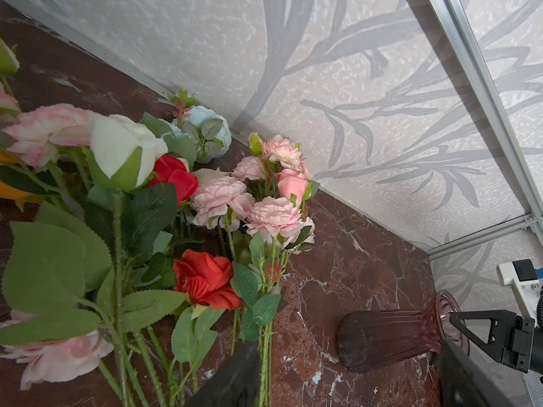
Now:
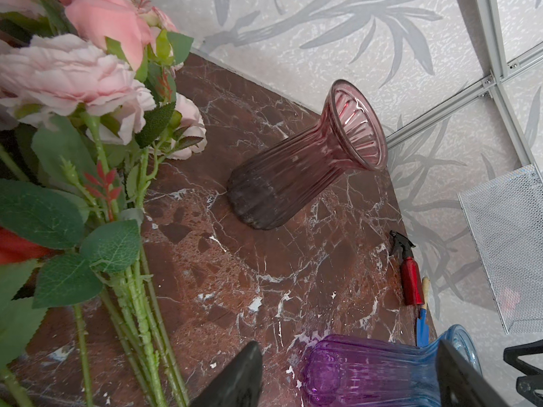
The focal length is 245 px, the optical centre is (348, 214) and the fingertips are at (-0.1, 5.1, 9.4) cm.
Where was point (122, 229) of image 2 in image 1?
[272, 299]
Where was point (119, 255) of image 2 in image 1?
[266, 314]
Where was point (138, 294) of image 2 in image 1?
[266, 344]
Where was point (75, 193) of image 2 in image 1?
[259, 273]
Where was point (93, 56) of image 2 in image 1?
[290, 207]
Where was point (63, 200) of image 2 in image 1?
[254, 277]
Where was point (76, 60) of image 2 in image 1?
[285, 210]
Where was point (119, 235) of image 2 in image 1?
[269, 302]
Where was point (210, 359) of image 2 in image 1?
out of view
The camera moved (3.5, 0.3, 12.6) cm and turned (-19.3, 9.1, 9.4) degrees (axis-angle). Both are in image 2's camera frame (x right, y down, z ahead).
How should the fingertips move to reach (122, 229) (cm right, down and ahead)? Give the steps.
Match in image 1: (272, 299)
Lens distortion: small
Without the rotation = (272, 299) rotated by (19.3, -9.1, -9.4) degrees = (242, 230)
Disparity in x = 242 - 122 = 120 px
Pixels from centre = 242 - 348 = -106 px
Depth = (focal length × move right - pixels from centre × move ahead) / disparity = (245 × 3.5 - (-106) × 12.6) / 120 = (857.5 - (-1335.6)) / 120 = 2193.1 / 120 = 18.3 cm
Right of the camera = (x - centre x) × depth / focal length = (122 - 348) × 18.3 / 245 = -16.9 cm
Down from the camera = (y - centre y) × depth / focal length = (229 - 214) × 18.3 / 245 = 1.1 cm
From the fingertips = (right, down, depth) - fingertips = (-16.9, 1.1, 18.3) - (-0.1, 5.1, 9.4) = (-16.8, -4.0, 8.9) cm
Between the fingers? no
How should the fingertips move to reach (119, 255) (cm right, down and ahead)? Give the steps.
Match in image 1: (266, 314)
Lens distortion: small
Without the rotation = (266, 314) rotated by (19.3, -9.1, -9.4) degrees = (240, 244)
Disparity in x = 240 - 119 = 121 px
Pixels from centre = 240 - 348 = -108 px
Depth = (focal length × move right - pixels from centre × move ahead) / disparity = (245 × 3.5 - (-108) × 12.6) / 121 = (857.5 - (-1360.8)) / 121 = 2218.3 / 121 = 18.3 cm
Right of the camera ≈ -17.1 cm
Down from the camera ≈ 2.8 cm
From the fingertips = (right, down, depth) - fingertips = (-17.1, 2.8, 18.3) - (-0.1, 5.1, 9.4) = (-17.0, -2.3, 8.9) cm
Between the fingers? no
